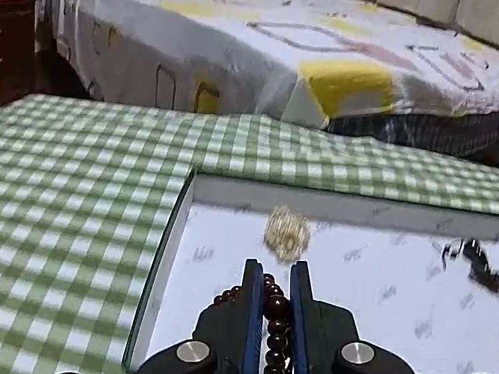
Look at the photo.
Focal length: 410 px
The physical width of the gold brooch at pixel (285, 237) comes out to 1.5 inches.
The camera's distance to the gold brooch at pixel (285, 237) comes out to 12.9 inches.
